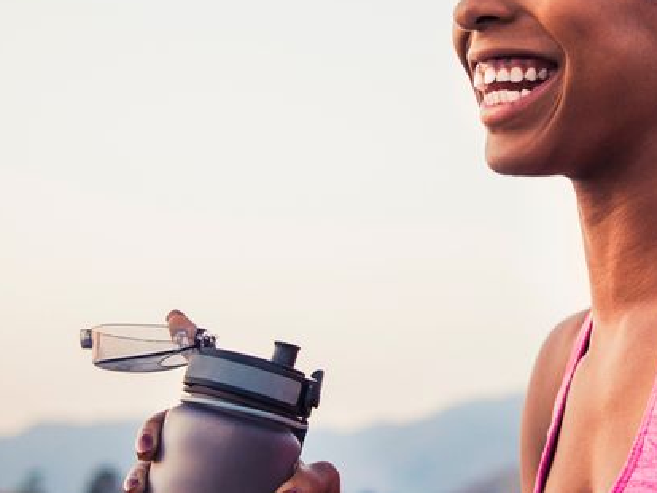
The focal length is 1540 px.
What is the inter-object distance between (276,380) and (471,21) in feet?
2.15

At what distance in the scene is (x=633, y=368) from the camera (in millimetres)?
2252

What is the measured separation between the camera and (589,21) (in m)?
2.24

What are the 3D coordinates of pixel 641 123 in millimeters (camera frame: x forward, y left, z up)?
(2291, -474, 187)

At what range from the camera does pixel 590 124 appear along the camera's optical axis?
7.46ft

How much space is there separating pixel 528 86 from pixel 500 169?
15 centimetres

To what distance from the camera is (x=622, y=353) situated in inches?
91.2

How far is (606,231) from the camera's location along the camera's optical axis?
7.92 feet

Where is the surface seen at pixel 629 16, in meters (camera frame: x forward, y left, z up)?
(2.24, -0.44, 0.34)

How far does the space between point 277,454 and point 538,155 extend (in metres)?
0.59

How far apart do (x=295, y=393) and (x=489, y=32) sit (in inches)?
25.2

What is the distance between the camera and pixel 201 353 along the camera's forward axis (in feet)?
6.94

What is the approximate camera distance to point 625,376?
2.27 m

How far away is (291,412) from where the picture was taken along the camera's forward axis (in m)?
2.15

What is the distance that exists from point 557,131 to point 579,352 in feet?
1.50

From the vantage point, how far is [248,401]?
2.12 meters

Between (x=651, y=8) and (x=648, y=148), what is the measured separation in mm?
217

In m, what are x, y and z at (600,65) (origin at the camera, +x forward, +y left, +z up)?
(2.24, -0.40, 0.27)
